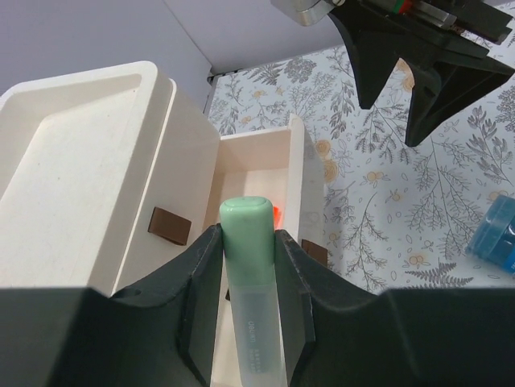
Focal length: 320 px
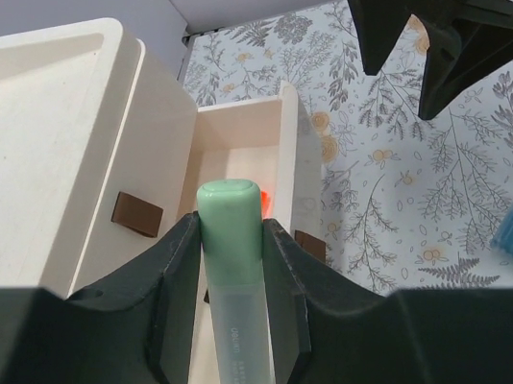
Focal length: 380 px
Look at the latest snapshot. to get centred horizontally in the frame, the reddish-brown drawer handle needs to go right.
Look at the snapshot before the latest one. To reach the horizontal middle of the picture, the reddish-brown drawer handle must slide right.
